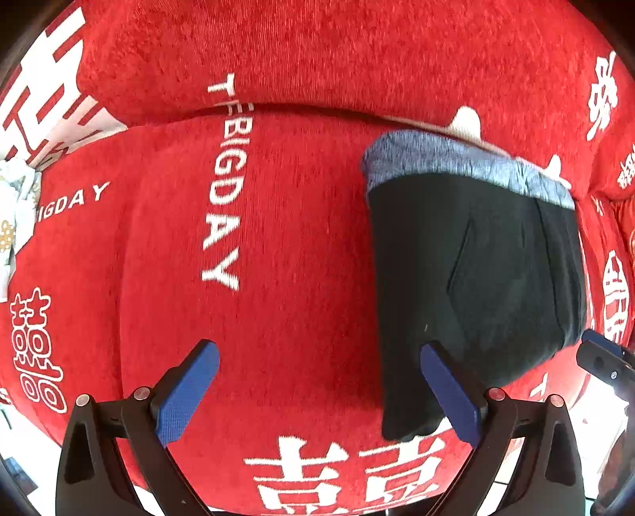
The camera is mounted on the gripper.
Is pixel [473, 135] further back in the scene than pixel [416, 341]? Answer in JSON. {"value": true}
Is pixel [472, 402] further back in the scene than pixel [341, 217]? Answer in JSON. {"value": false}
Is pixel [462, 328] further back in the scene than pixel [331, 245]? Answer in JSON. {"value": false}
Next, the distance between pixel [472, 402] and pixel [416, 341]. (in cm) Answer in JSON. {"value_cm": 6.9}
